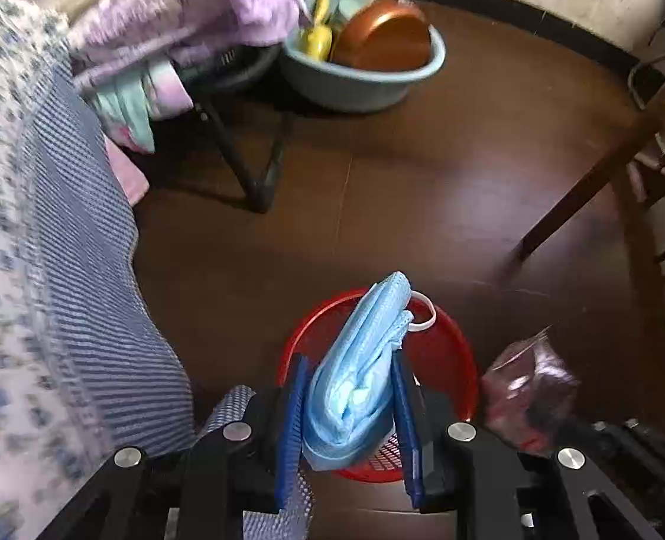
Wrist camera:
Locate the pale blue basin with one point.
x=367, y=65
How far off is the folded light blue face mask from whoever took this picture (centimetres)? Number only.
10.9
